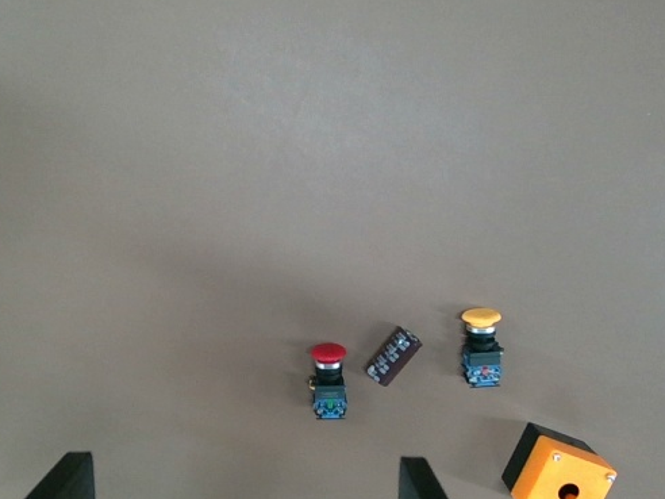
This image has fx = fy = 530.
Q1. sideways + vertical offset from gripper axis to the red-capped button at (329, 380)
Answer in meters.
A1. 0.061 meters to the right, 0.095 meters down.

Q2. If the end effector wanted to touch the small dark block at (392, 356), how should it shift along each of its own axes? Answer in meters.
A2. 0.128 meters to the right, 0.067 meters down, 0.387 meters forward.

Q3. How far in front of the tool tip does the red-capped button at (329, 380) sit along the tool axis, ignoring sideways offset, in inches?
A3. About 15.3 inches.

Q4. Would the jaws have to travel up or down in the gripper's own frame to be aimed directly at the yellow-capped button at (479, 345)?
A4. Down.

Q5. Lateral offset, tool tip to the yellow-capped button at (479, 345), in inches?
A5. 8.5 inches to the right.

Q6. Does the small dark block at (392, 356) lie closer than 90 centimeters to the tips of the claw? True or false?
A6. True.

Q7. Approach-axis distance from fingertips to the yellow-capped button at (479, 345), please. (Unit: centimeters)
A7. About 37.7 centimeters.

